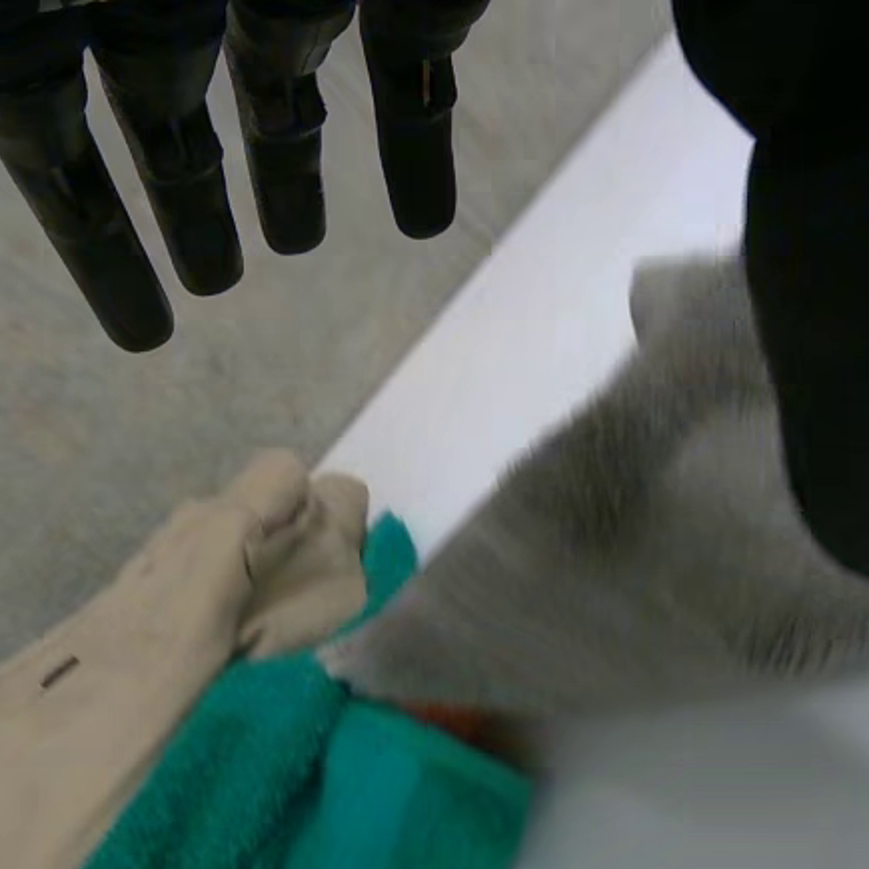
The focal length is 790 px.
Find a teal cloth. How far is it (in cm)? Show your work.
Location: (304, 820)
Edges: (126, 807), (526, 807)
Apparent size = 526 − 126 = 400 px
Real size ≈ 10.3 cm
Distance from the camera = focal length × real size ÷ apparent size = 790 × 10.3 ÷ 400 = 20.3 cm
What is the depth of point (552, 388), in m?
0.366
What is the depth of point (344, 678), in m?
0.241
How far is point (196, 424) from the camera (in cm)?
52.4
